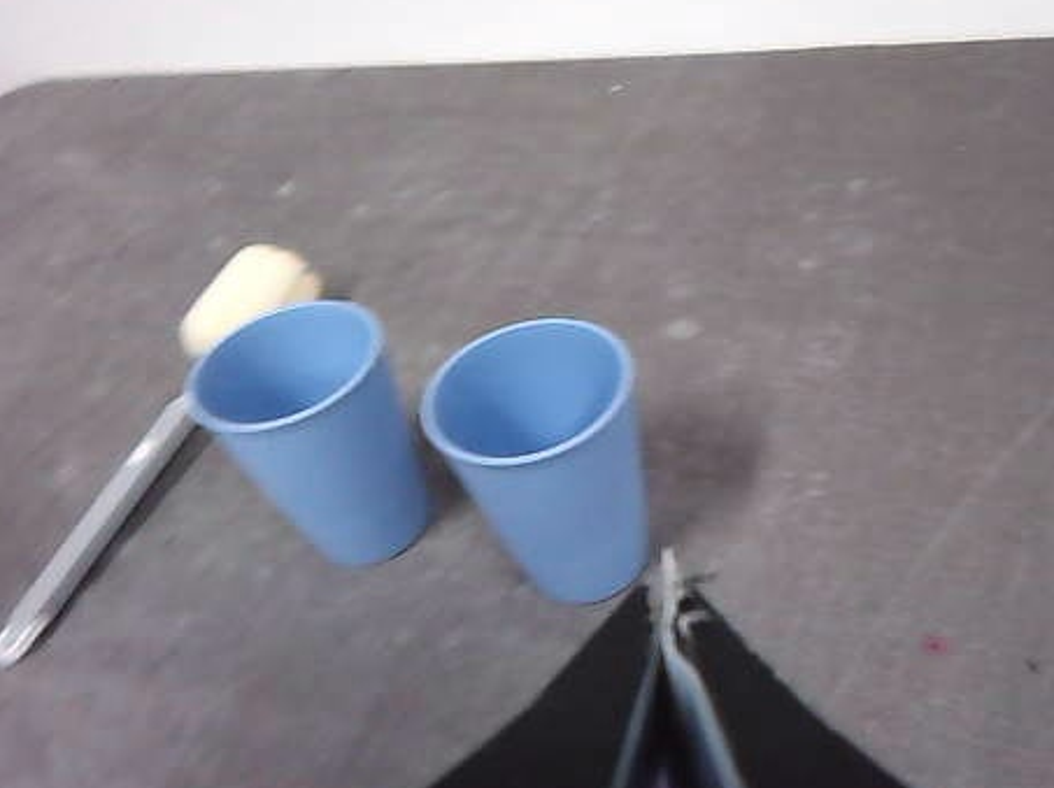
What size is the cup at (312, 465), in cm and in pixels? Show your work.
Physical size: about 11.8 cm
Edges: (270, 311), (338, 560)
Apparent size = sqrt((338 - 270)^2 + (560 - 311)^2) = 258 px
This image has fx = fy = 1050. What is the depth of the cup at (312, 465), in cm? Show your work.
Depth = focal length * physical size / apparent size = 1050 * 11.8 / 258 = 48.0 cm
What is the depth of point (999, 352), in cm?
52.1
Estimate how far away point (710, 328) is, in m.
0.57
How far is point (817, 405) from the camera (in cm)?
51.8
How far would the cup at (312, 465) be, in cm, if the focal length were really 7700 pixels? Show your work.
Depth = focal length * physical size / apparent size = 7700 * 11.8 / 258 = 352.2 cm
